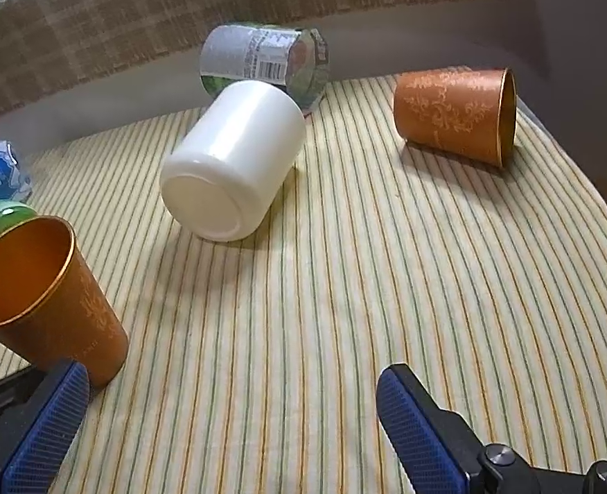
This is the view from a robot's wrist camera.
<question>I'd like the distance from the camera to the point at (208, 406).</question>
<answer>Approximately 20.4 cm</answer>
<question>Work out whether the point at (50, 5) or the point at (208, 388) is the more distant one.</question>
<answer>The point at (50, 5)</answer>
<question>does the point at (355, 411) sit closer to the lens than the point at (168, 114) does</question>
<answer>Yes</answer>
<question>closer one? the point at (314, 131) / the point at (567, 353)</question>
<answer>The point at (567, 353)</answer>
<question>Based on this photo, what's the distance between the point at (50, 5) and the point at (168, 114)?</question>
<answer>Approximately 18.7 cm</answer>
